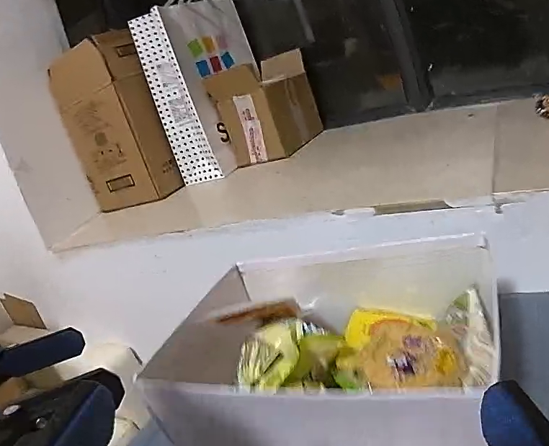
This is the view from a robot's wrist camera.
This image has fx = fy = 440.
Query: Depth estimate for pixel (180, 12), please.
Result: 0.873 m
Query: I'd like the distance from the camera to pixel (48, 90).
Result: 0.952 m
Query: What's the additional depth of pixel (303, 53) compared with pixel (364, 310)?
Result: 0.597 m
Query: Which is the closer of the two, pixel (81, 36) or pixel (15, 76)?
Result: pixel (15, 76)
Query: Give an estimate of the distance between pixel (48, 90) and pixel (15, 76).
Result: 0.099 m
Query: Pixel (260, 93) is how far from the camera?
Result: 0.867 m
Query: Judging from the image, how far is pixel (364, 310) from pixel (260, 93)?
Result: 0.558 m
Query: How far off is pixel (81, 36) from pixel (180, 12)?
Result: 0.398 m
